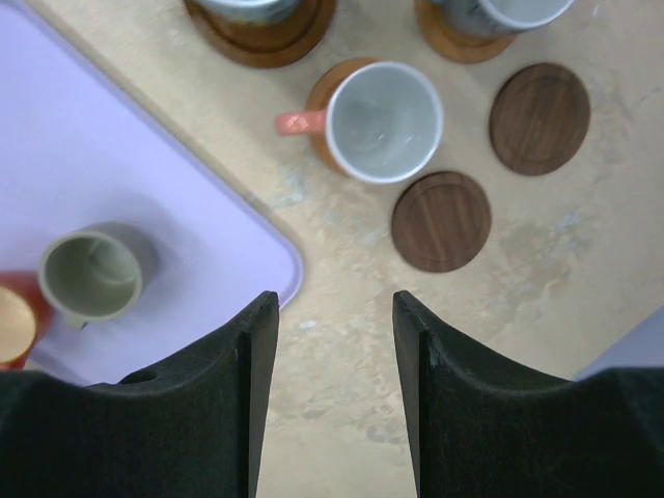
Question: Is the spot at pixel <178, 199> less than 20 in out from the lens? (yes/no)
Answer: Yes

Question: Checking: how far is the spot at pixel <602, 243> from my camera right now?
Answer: 15.3 in

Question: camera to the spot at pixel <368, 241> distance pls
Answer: 14.0 in

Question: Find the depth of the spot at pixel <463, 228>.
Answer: 14.1 in

